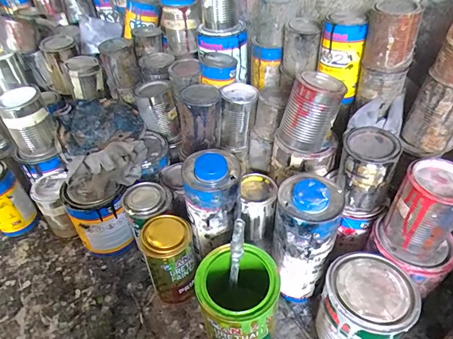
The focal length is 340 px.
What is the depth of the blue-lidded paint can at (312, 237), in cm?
48.9
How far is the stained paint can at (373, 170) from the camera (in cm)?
49.9
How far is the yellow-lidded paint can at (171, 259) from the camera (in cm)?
51.5
